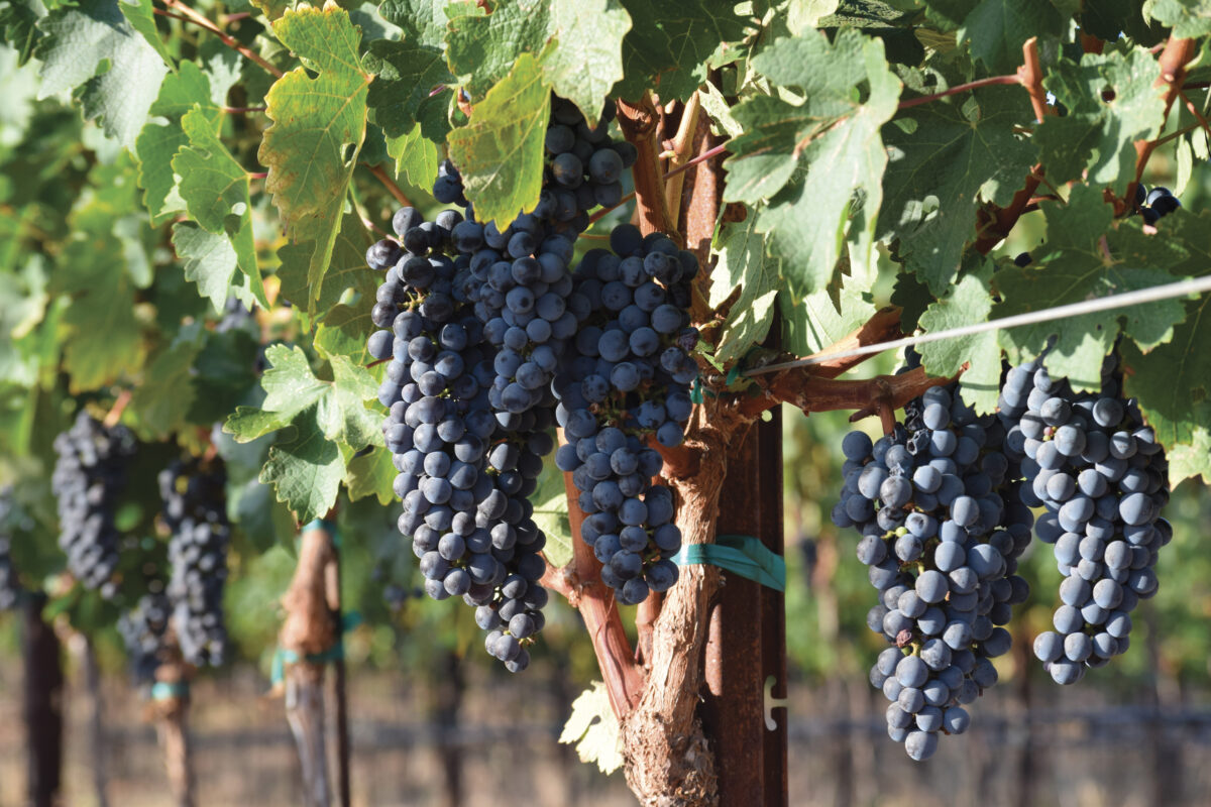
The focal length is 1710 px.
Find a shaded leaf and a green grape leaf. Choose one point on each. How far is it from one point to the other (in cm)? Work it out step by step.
Shaded leaf: at (952, 175), depth: about 74.8 cm
Green grape leaf: at (815, 152), depth: about 69.9 cm
Gap across the image: about 6.6 cm
Depth gap = 74.8 - 69.9 = 4.9 cm
Total distance = sqrt(gap across the image^2 + depth gap^2) = sqrt(6.6^2 + 4.9^2) = 8.2 cm
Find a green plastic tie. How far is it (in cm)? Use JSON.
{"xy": [738, 559], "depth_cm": 85.6}
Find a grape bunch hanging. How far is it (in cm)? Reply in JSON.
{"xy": [532, 379], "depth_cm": 72.7}
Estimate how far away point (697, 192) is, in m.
0.900
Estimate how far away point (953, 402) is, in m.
0.760
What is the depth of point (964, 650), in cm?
74.6
